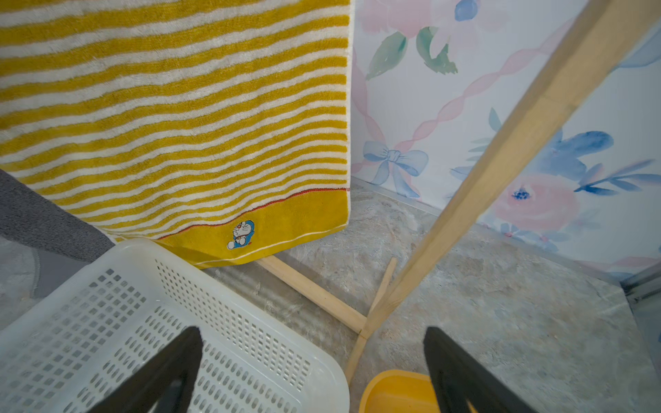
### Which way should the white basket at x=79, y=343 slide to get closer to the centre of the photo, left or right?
Right

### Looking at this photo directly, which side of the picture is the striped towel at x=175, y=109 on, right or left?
Left

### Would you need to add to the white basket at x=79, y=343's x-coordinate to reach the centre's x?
Yes

